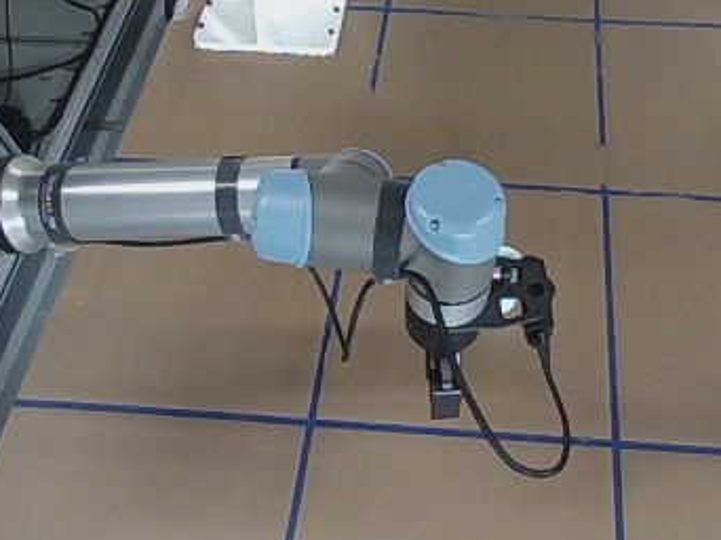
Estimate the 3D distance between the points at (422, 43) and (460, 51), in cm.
7.6
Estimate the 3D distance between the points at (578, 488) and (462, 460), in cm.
14.9
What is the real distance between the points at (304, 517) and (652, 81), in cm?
91.3
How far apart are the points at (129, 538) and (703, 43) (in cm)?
120.8
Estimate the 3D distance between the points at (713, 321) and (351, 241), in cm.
69.9
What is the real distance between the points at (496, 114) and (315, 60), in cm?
34.9
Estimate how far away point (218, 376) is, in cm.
106.0
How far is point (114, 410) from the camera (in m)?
1.033
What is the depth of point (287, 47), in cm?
141.1
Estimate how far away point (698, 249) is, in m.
1.180
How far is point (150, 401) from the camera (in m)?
1.040
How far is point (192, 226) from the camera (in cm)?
72.3
